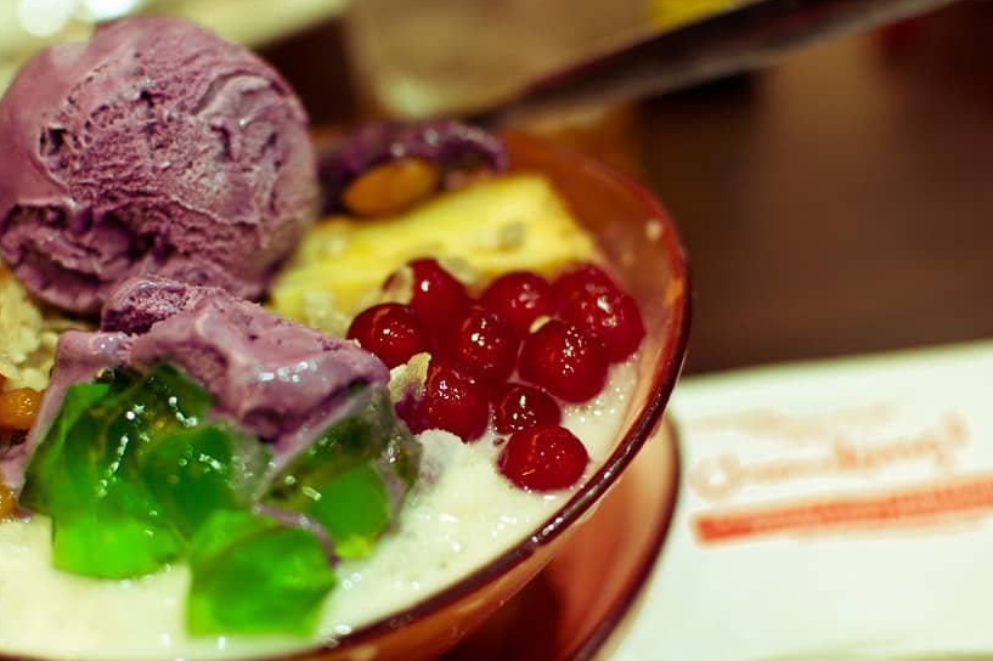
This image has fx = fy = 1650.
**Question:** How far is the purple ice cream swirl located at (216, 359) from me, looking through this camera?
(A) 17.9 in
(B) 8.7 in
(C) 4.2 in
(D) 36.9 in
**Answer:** (B) 8.7 in

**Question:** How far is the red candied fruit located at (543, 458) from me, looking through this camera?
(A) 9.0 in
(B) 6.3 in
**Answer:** (A) 9.0 in

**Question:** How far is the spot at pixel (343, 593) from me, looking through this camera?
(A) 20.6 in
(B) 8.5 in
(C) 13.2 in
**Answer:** (B) 8.5 in

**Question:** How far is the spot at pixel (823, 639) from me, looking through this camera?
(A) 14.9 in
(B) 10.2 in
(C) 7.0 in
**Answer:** (B) 10.2 in

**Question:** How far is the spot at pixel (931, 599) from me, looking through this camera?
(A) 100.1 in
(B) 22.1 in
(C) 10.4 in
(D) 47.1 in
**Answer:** (C) 10.4 in

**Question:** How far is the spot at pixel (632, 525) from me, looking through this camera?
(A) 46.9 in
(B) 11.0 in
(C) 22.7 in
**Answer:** (B) 11.0 in

